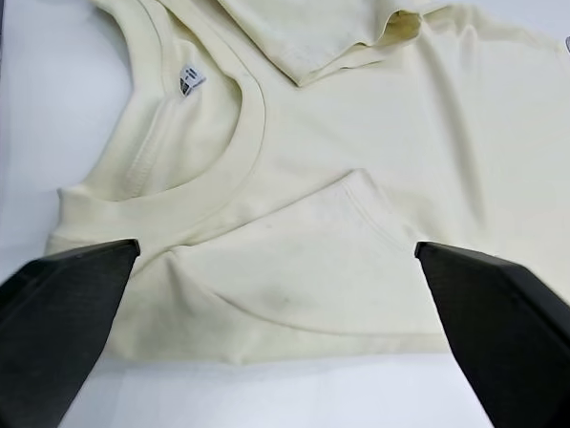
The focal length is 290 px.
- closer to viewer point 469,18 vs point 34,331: point 34,331
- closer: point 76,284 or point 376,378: point 76,284
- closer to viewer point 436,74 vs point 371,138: point 371,138
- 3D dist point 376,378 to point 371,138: 174 mm
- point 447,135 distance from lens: 261 mm
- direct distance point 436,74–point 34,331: 329 mm
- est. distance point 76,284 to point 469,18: 417 mm
